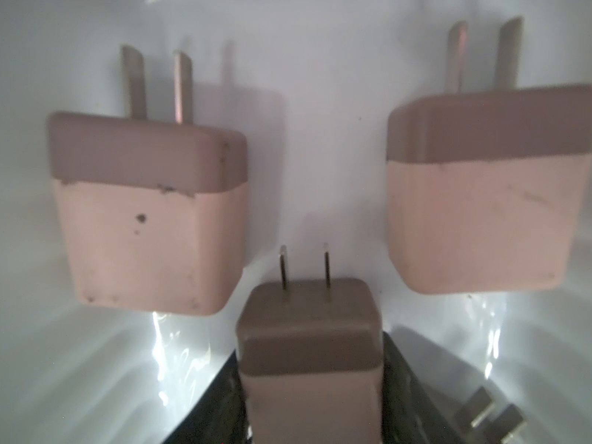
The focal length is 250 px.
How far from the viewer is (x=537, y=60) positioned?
0.066 meters

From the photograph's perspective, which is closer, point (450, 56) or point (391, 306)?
point (450, 56)

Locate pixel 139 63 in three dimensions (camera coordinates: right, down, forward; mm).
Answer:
(-44, -42, 72)

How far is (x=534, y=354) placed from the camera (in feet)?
0.270

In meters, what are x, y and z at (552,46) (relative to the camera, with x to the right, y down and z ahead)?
(0.072, -0.046, 0.065)

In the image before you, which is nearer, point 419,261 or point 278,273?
point 419,261

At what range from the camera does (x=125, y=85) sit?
0.070 metres

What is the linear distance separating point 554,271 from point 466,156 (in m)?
0.035

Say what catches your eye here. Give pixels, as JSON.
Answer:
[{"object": "pink plug", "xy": [308, 338]}]

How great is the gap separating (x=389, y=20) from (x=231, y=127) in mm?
54

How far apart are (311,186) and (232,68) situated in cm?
4.1

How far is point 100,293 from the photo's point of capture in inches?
2.64

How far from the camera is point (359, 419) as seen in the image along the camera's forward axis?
0.070 meters

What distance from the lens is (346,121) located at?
7.5 centimetres

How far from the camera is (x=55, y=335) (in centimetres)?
6.8

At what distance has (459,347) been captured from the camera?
9.1 centimetres

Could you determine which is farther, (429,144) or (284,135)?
(284,135)

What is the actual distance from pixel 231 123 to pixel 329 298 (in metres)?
0.060
